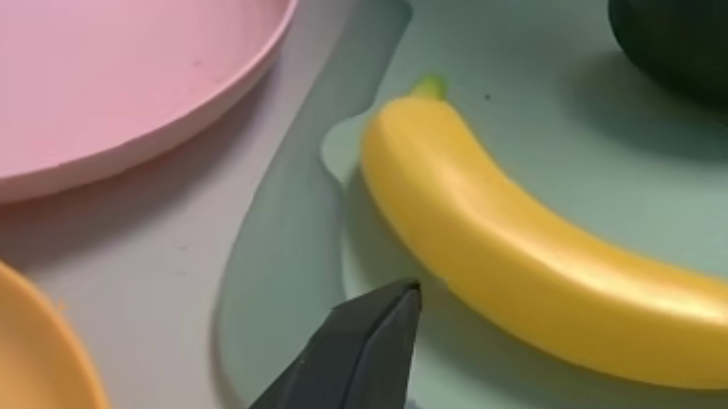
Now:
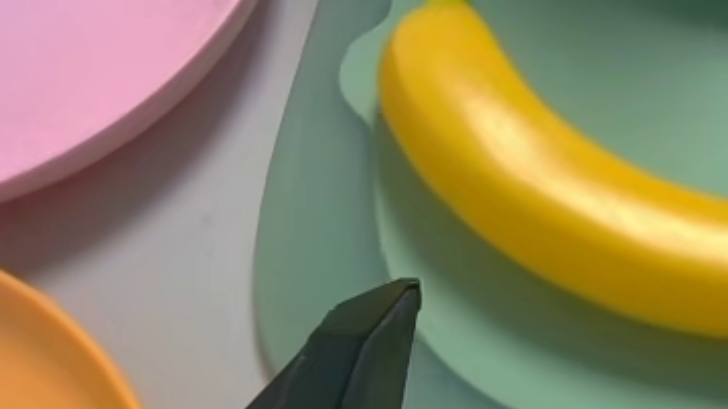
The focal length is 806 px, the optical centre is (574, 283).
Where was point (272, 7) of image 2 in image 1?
[266, 88]
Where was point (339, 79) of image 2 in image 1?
[321, 149]
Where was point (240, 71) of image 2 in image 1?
[230, 133]
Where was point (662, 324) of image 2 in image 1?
[593, 366]
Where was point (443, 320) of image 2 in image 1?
hidden
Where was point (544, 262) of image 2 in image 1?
[495, 300]
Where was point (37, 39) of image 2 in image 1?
[45, 83]
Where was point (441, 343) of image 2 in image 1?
hidden
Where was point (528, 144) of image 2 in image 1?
[491, 202]
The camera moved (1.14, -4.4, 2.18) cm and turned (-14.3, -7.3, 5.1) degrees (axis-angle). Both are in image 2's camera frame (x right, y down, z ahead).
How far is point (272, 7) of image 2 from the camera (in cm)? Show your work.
In image 1: (266, 88)
Lens distortion: small
Corrected for the turn = (266, 88) rotated by (14.3, 7.3, -5.1) degrees = (331, -103)
Parallax in y = -103 - 7 = -110 px
Pixels from centre = -103 - 283 = -386 px
Depth = (focal length * move down - pixels from centre * move ahead) / parallax = (806 * (-4.4) - (-386) * 2.18) / (-110) = (-3546.4 - (-841.48)) / (-110) = -2704.92 / (-110) = 24.6 cm
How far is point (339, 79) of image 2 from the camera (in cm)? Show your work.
In image 1: (321, 149)
Lens distortion: small
Corrected for the turn = (321, 149) rotated by (14.3, 7.3, -5.1) degrees = (396, -43)
Parallax in y = -43 - 79 = -122 px
Pixels from centre = -43 - 283 = -326 px
Depth = (focal length * move down - pixels from centre * move ahead) / parallax = (806 * (-4.4) - (-326) * 2.18) / (-122) = (-3546.4 - (-710.68)) / (-122) = -2835.72 / (-122) = 23.2 cm
